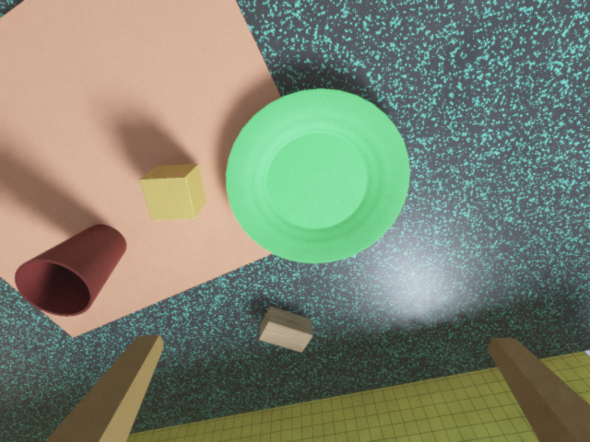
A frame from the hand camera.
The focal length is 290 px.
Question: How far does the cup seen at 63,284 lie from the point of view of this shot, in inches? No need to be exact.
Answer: approximately 13 in

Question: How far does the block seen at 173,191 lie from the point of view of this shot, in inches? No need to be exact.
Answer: approximately 12 in

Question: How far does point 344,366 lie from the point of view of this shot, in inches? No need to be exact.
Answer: approximately 20 in

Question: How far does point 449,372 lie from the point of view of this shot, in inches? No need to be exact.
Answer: approximately 20 in

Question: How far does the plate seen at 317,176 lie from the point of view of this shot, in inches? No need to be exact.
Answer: approximately 14 in

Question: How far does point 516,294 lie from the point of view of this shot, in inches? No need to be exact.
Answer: approximately 17 in

